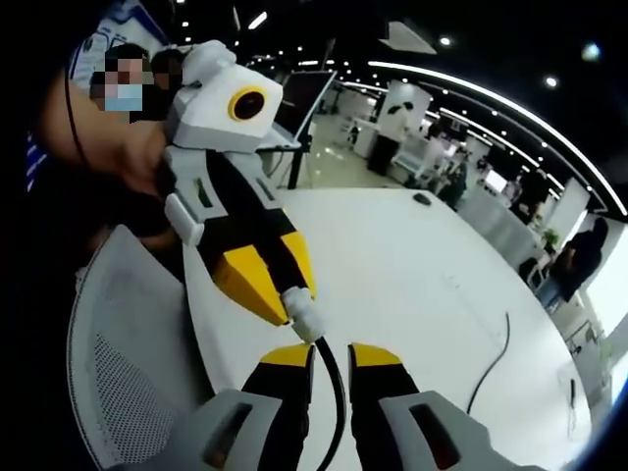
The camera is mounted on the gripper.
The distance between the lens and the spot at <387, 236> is 58 cm.
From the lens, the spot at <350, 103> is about 475 cm away.
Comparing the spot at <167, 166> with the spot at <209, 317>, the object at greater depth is the spot at <209, 317>.
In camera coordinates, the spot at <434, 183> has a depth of 272 cm.
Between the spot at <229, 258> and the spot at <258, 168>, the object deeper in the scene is the spot at <258, 168>.
